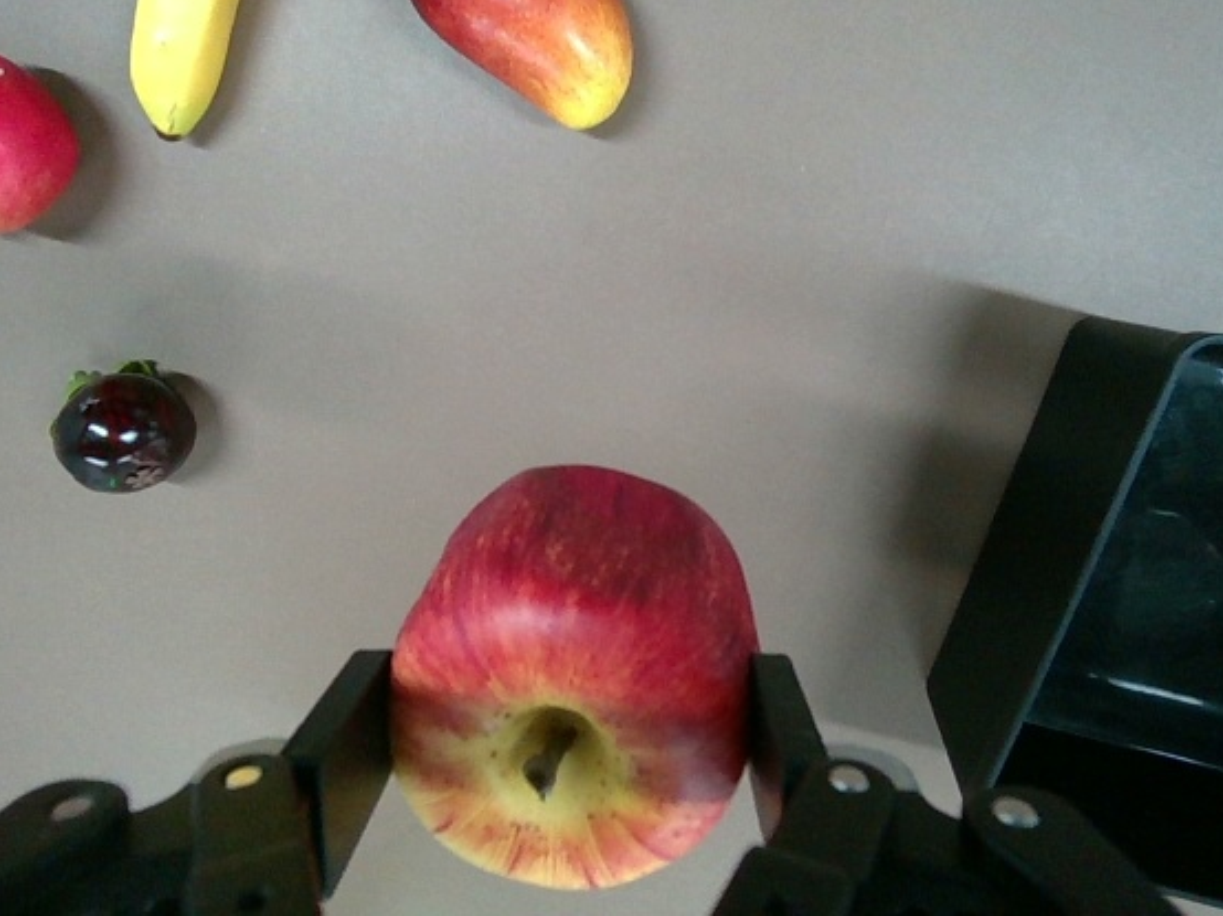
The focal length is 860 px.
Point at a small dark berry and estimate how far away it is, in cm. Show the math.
Pixel: (122, 429)
Edges: (109, 375), (139, 490)
Span in pixels = √((139 - 109)² + (490 - 375)²) = 119 px
Physical span ≈ 5.8 cm
Depth = focal length · physical span / span in pixels = 860 · 5.8 / 119 = 41.9 cm
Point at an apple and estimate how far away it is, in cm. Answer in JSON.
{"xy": [570, 663], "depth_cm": 13.0}
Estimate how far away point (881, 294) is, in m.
0.417
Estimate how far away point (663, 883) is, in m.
0.511
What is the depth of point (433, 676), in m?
0.136
